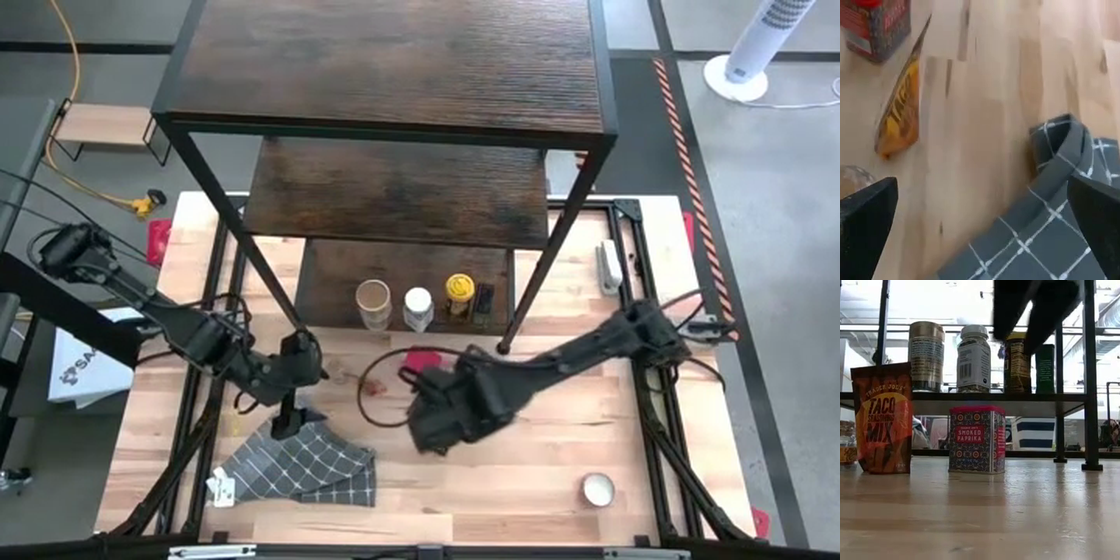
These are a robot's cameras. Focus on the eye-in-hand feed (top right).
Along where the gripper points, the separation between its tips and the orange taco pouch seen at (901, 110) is seven centimetres.
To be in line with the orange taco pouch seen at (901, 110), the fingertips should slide five centimetres to the left.
